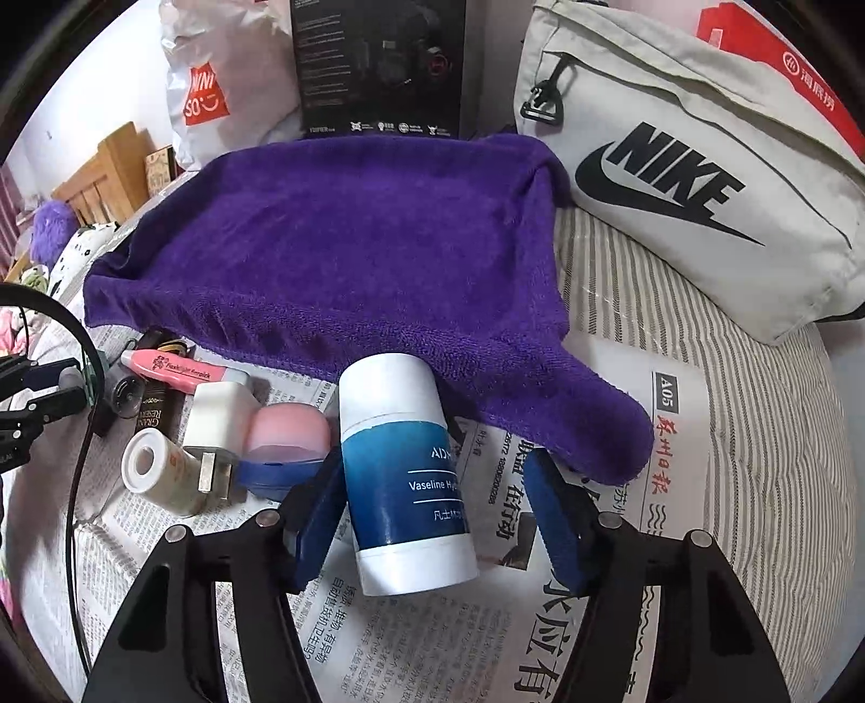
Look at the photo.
The grey Nike bag near [676, 179] to the white charger plug near [222, 417], how far? [cm]
=> roughly 27.9 centimetres
Seen from the camera, which is farther off, the grey Nike bag or the blue-and-white Vaseline bottle?
=> the grey Nike bag
To grasp the blue-and-white Vaseline bottle, what opening width is needed? [cm]
=> roughly 3.3 centimetres
Estimate how far from the lens the pink-and-blue round case is. [cm]
=> roughly 11.0 centimetres
